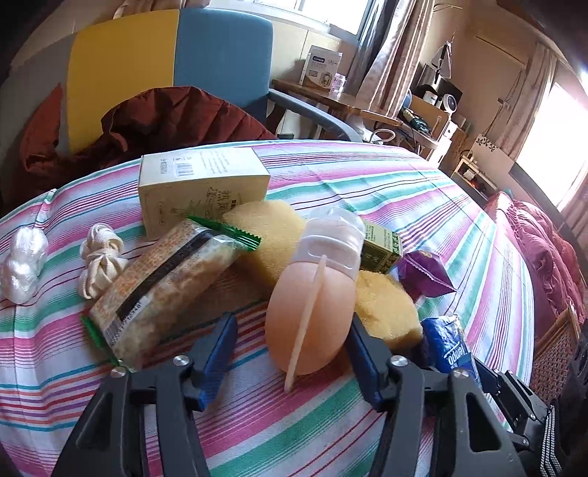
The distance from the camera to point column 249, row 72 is 613 mm.
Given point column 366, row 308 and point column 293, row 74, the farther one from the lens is point column 293, row 74.
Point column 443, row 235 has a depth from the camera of 276 mm.
